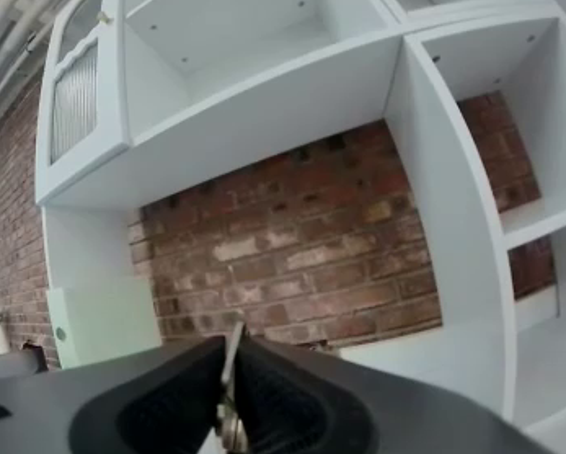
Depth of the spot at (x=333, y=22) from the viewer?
roughly 42.9 centimetres
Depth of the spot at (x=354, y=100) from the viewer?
roughly 38.1 centimetres
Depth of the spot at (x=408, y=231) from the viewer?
roughly 53.3 centimetres
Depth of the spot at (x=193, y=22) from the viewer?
roughly 42.4 centimetres
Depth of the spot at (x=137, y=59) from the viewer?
roughly 37.2 centimetres
